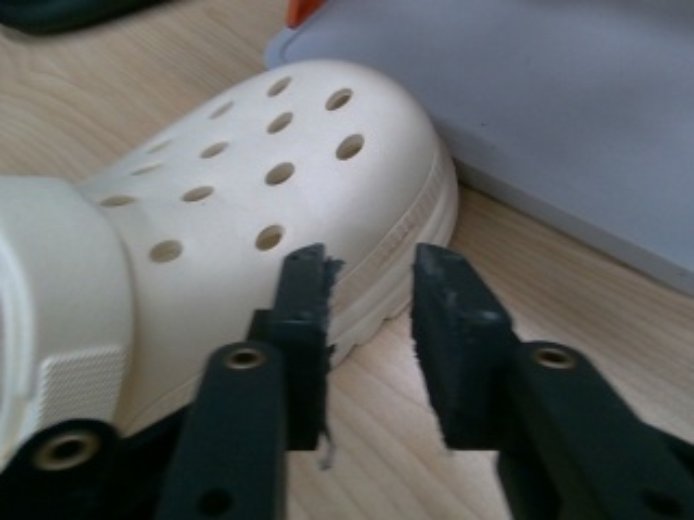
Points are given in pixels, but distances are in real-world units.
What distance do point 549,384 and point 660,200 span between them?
0.14 meters

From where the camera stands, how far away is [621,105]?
0.19 m

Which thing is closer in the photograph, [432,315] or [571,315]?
[432,315]

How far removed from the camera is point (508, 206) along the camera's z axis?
0.19m

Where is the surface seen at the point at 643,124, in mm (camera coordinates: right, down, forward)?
(115, -53, 186)

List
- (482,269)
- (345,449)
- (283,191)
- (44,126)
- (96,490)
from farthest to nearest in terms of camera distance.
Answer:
(44,126)
(482,269)
(345,449)
(283,191)
(96,490)

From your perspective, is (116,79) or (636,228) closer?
(636,228)

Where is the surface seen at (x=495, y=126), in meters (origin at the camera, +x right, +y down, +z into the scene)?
(0.062, -0.056, 0.200)

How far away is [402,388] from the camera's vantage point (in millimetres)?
165

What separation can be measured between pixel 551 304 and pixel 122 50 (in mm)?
294

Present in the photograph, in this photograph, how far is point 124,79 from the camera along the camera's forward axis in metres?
0.28

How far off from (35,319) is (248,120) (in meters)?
0.09

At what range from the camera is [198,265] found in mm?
117

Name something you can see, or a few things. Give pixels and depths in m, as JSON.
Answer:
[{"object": "clog", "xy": [233, 185], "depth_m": 0.134}, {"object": "grey box", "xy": [612, 120], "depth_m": 0.190}]

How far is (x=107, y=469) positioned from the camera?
0.05m

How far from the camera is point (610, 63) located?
20.4 centimetres

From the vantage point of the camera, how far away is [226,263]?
0.395 feet

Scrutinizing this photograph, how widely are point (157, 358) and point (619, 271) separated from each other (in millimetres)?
156
